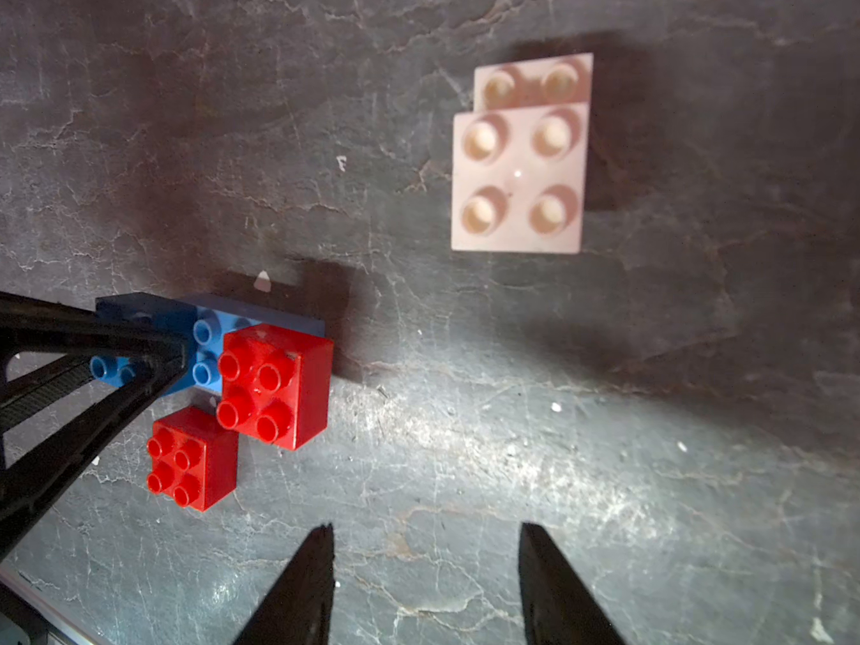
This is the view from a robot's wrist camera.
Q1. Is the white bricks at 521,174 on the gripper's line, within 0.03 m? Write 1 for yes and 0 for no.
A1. 0

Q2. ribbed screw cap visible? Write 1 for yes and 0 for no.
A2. 0

